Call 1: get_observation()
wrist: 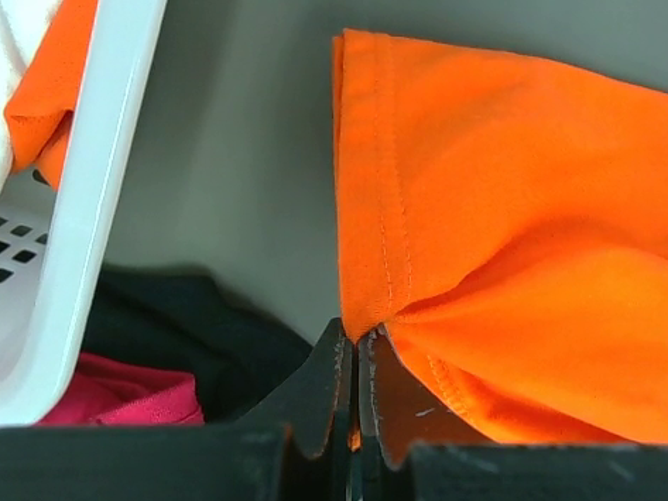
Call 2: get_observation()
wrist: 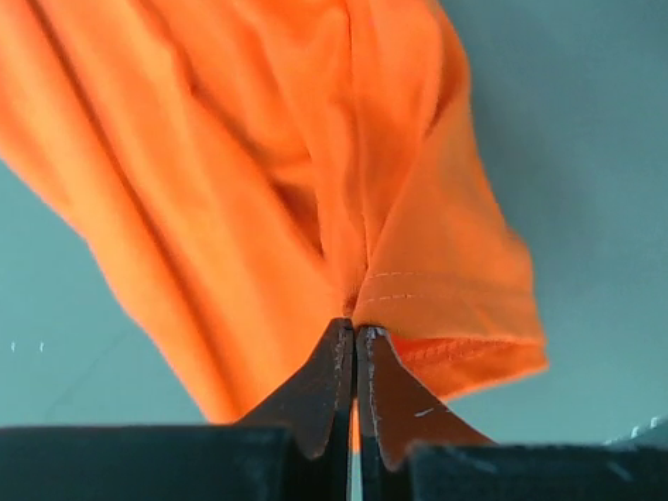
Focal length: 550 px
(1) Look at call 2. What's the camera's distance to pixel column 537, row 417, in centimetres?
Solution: roughly 23.5 cm
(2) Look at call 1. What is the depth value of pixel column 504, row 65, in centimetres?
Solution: roughly 19.5 cm
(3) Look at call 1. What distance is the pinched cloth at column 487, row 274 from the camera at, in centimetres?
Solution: roughly 19.8 cm
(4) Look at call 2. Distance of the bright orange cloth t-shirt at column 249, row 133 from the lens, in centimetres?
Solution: roughly 22.1 cm
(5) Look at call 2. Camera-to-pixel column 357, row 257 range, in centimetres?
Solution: roughly 19.8 cm
